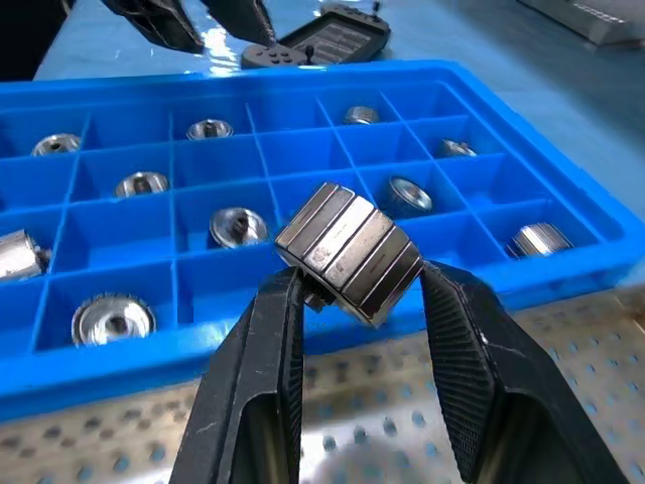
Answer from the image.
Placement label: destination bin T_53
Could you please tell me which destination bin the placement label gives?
Bin T_53
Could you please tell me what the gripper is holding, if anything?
The gripper is holding a shiny metal part with a grooved surface.
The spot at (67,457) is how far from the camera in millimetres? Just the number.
153
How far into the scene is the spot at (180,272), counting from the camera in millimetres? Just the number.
190
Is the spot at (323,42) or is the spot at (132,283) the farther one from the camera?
spot at (323,42)
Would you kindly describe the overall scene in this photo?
A black two-fingered gripper holds a grooved metal part above a blue tray divided into compartments. Several of the compartments contain shiny metal parts, while others are empty. The tray is near a perforated metal surface, and some dark objects are visible in the background.
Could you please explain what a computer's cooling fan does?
It moves air through the computer to carry heat away from its components.
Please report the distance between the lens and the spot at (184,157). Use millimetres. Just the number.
250
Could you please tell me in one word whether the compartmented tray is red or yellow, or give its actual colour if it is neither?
Blue
